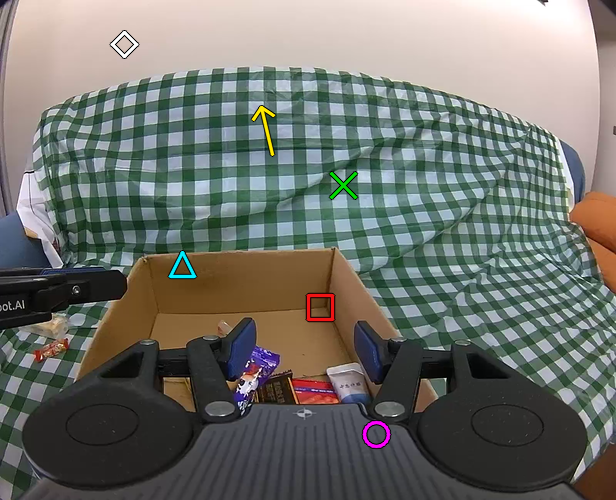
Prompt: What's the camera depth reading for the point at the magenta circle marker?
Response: 4.8cm

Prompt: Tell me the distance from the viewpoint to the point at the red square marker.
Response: 44.6cm

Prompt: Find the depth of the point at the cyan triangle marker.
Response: 37.0cm

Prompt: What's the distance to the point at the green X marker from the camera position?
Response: 62.7cm

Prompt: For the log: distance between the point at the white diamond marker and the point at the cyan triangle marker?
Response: 70.5cm

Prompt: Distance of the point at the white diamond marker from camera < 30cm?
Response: no

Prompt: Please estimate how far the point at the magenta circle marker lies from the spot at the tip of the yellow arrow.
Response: 64.3cm

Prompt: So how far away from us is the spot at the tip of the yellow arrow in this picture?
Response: 56.6cm

